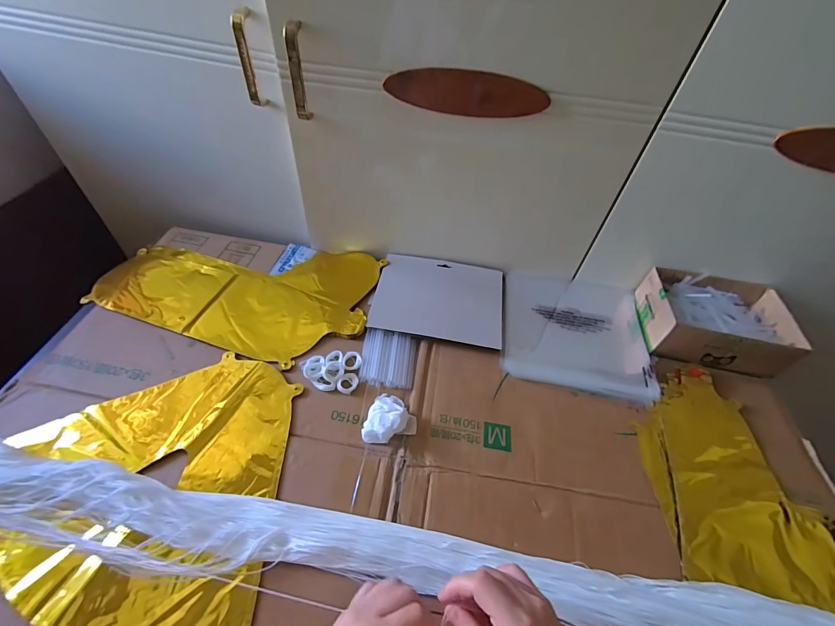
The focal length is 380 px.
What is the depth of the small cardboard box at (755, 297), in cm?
56.8
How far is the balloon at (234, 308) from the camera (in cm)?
57.1
